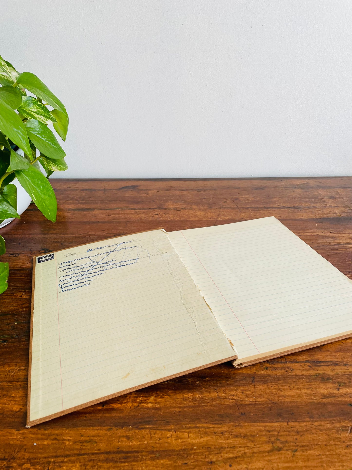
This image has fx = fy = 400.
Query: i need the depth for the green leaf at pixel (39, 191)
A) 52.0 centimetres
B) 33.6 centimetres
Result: A
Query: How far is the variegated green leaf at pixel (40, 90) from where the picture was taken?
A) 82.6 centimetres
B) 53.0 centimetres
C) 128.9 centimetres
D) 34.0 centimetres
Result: B
